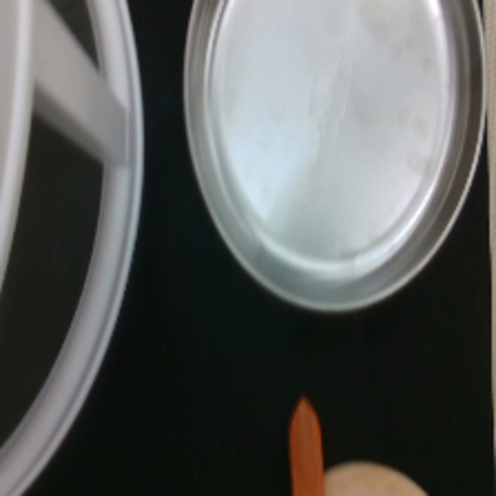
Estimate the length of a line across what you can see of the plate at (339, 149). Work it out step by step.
Actual span ≈ 16.1 cm
Edge pixels: (191, 156), (477, 156)
Span in the image = 477 - 191 = 286 px
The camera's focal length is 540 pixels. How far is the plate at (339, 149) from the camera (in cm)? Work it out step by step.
Distance from the camera = focal length × actual span / span in the image = 540 × 16.1 / 286 = 30.4 cm
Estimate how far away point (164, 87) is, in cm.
31.3
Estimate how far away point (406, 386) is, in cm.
30.9
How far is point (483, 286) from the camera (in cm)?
31.1
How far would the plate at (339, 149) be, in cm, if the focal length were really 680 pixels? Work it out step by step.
Distance from the camera = focal length × actual span / span in the image = 680 × 16.1 / 286 = 38.3 cm
